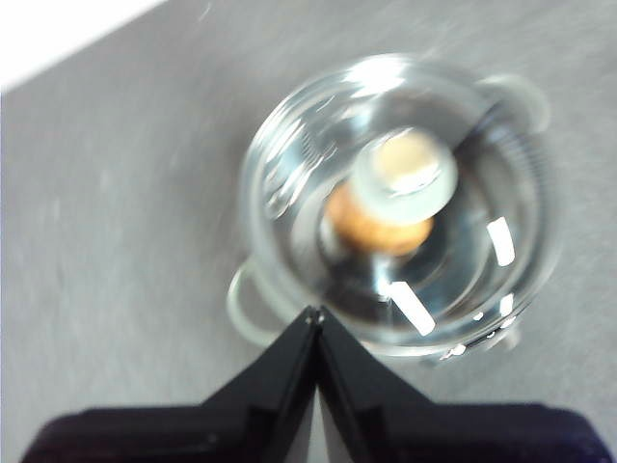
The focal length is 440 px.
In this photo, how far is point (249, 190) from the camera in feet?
1.128

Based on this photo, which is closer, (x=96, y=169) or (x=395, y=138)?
(x=395, y=138)

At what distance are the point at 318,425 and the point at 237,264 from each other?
7.14 inches

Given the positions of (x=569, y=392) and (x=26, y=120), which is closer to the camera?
(x=569, y=392)

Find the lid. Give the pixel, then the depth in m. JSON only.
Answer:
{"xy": [290, 164], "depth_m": 0.369}

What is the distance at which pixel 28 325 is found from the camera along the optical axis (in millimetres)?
471

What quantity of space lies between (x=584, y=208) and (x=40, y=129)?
2.083 ft

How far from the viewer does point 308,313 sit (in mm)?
123

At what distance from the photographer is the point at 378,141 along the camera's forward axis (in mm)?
292

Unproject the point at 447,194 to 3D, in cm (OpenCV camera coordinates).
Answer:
(9.0, -2.6, 29.8)

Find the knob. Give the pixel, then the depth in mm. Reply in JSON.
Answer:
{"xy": [405, 174], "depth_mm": 280}

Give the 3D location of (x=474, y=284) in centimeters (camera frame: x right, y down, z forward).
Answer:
(13.9, 4.5, 38.3)

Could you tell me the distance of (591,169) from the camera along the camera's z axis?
47.4 centimetres

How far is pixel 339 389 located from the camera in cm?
8.5

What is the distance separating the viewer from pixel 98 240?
49.3 cm

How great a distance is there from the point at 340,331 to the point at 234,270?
373 millimetres

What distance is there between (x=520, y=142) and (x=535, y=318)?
7.40 inches

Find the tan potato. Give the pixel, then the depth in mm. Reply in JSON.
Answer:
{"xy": [371, 227], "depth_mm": 334}

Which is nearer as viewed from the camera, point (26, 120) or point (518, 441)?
point (518, 441)

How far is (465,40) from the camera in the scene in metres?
0.532
